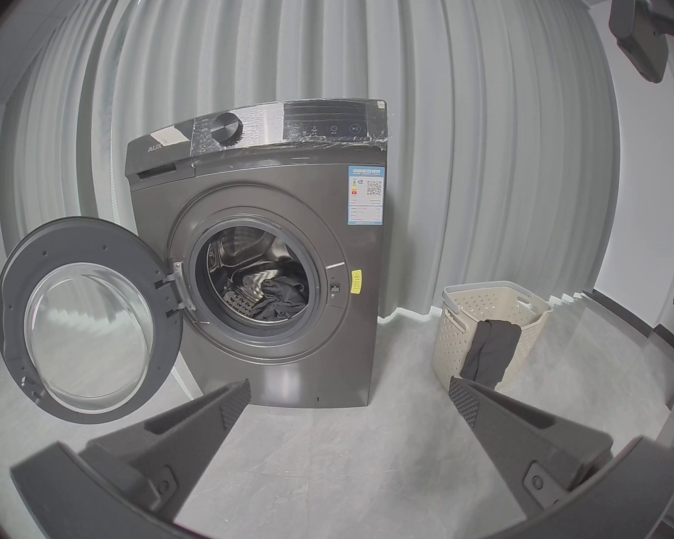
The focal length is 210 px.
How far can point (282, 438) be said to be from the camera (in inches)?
20.79

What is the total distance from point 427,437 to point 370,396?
24.2 cm

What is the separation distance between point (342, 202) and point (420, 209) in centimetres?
71.6

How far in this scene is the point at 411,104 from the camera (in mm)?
768

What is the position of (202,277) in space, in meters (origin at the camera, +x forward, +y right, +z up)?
(0.490, -0.346, -0.018)

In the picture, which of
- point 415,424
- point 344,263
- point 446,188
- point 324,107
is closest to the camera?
point 324,107

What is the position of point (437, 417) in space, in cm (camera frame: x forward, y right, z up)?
(56.9, 33.4, -49.6)

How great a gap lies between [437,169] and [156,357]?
120.8cm

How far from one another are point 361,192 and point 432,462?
73.2 cm

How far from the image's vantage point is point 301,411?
626 millimetres

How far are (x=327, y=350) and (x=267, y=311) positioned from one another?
0.750 ft

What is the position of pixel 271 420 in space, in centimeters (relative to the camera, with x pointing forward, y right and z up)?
(58.6, -21.9, -49.6)

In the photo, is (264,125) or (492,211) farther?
(492,211)

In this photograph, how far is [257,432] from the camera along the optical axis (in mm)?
541

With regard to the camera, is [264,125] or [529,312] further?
[529,312]

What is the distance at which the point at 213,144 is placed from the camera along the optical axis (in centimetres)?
33.6

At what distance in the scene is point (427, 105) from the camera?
0.767 m

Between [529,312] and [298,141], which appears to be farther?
[529,312]

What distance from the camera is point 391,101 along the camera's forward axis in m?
0.737

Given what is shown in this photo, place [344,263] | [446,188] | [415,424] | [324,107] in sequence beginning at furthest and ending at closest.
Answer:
[446,188] > [415,424] > [344,263] > [324,107]

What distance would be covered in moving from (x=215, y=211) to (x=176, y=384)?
0.762 meters

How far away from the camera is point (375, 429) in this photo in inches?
21.83

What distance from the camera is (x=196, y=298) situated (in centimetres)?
47.4
